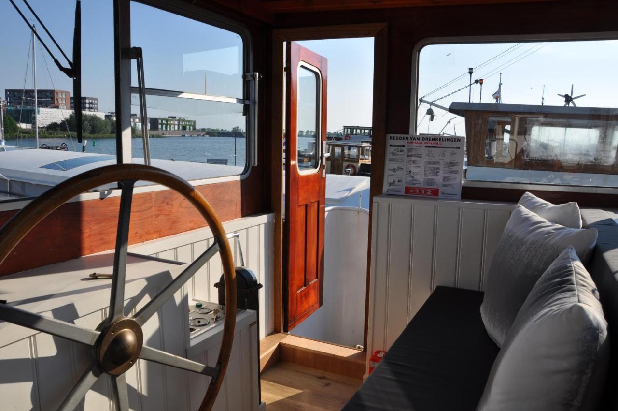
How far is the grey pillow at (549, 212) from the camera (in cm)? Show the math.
Edges: (517, 203), (581, 216)
Actual size ≈ 24.4 cm
Size in the image = √((581 − 517)² + (216 − 203)²) = 65 px
Focal length ≈ 500 px
Depth = focal length × actual size ÷ size in the image = 500 × 24.4 ÷ 65 = 187.7 cm
